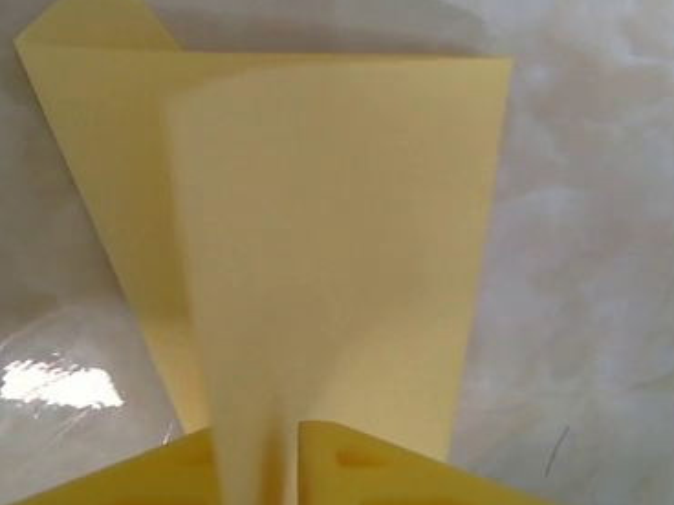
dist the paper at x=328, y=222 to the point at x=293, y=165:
13mm.
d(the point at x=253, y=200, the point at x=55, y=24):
39mm.
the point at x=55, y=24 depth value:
92mm.
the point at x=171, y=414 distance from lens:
124mm.
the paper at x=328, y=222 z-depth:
121mm.
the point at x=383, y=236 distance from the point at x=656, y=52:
68mm.
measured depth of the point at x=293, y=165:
114mm.
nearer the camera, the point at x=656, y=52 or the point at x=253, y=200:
The point at x=253, y=200.
